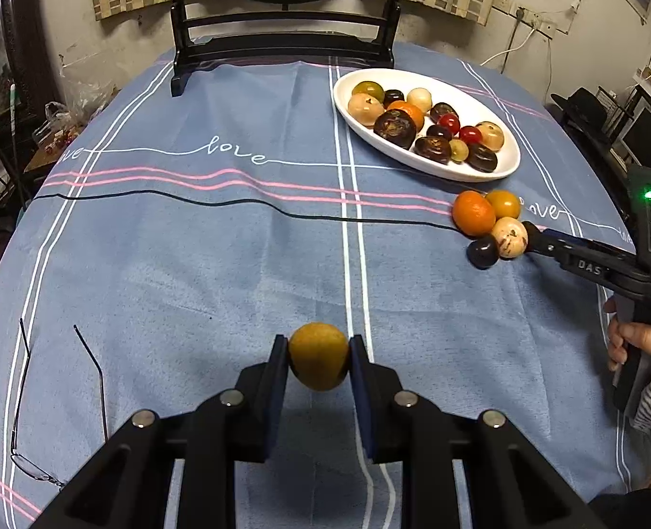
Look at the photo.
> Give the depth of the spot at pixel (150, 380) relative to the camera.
about 16.3 cm
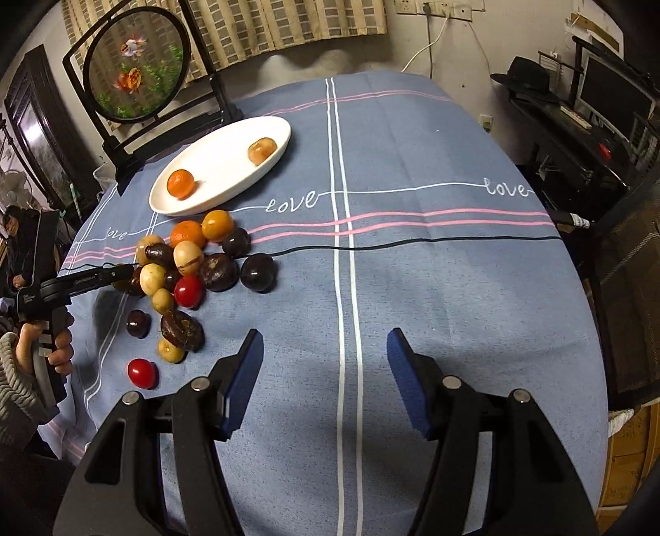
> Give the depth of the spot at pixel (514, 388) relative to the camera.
about 12.6 cm
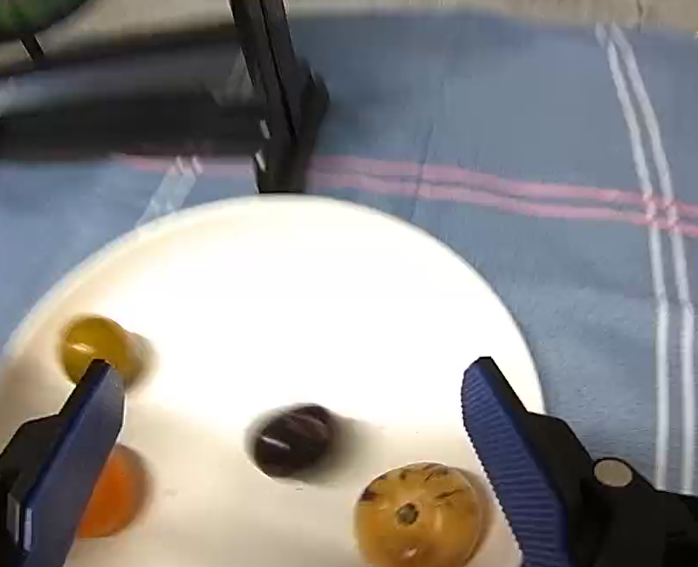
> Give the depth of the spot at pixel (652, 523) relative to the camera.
about 6.6 cm
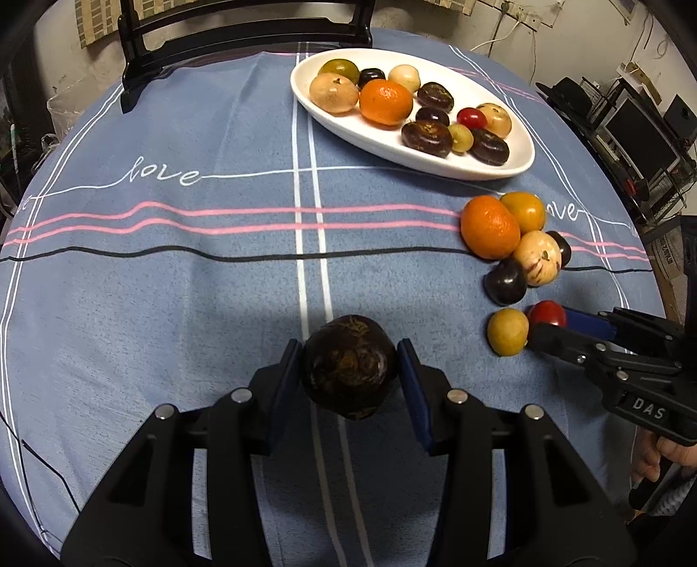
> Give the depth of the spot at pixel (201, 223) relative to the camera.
about 15.0 cm
